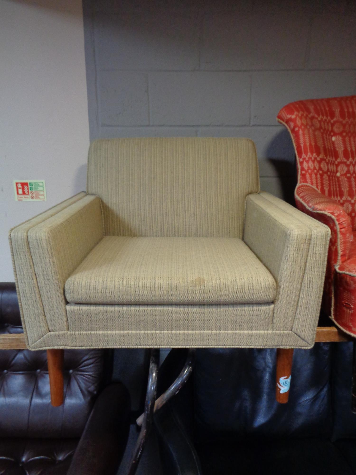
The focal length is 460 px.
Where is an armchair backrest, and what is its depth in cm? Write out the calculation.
Position in the image: (173, 185)
Edge pixels: (88, 184), (257, 185)
Size in pixels = √((257 - 88)² + (185 - 184)²) = 169 px
Physical size ≈ 58.8 cm
Distance = focal length × physical size / size in pixels = 460 × 58.8 / 169 = 160.0 cm
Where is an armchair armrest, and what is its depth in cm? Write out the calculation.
Position in the image: (289, 259)
Edge pixels: (267, 193), (311, 344)
Size in pixels = √((311 - 267)² + (344 - 193)²) = 157 px
Physical size ≈ 40.0 cm
Distance = focal length × physical size / size in pixels = 460 × 40.0 / 157 = 117.2 cm
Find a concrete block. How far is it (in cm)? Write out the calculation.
Position in the image: (253, 42)
Edge pixels: (202, 44), (306, 39)
Size in pixels = √((306 - 202)² + (44 - 39)²) = 104 px
Physical size ≈ 39.0 cm
Distance = focal length × physical size / size in pixels = 460 × 39.0 / 104 = 172.5 cm
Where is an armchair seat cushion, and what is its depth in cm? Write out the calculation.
Position in the image: (170, 273)
Edge pixels: (67, 278), (270, 273)
Size in pixels = √((270 - 67)² + (278 - 273)²) = 203 px
Physical size ≈ 51.9 cm
Distance = focal length × physical size / size in pixels = 460 × 51.9 / 203 = 117.6 cm
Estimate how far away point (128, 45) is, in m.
1.71
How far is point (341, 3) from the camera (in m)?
1.69
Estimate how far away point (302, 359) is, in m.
1.60
